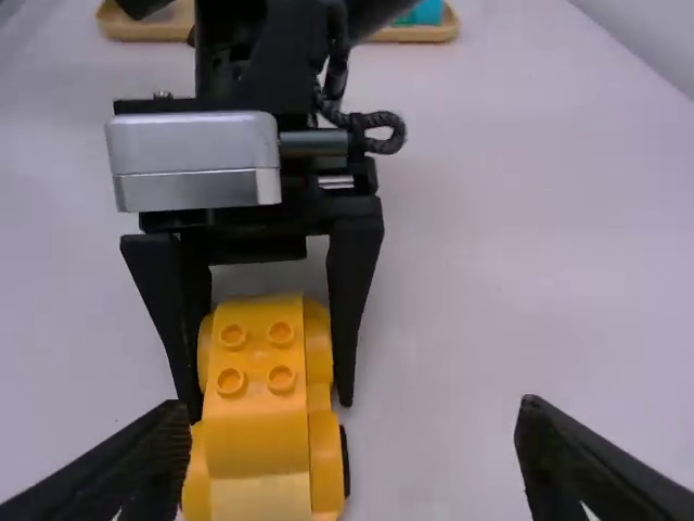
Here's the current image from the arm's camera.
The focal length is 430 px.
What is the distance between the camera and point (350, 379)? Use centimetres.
17.5 cm
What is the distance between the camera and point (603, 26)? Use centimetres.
55.3 cm
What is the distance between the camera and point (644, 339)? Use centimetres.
22.5 cm
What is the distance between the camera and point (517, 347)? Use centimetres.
21.7 cm
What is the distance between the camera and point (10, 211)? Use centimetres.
25.4 cm
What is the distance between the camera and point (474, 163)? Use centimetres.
31.5 cm
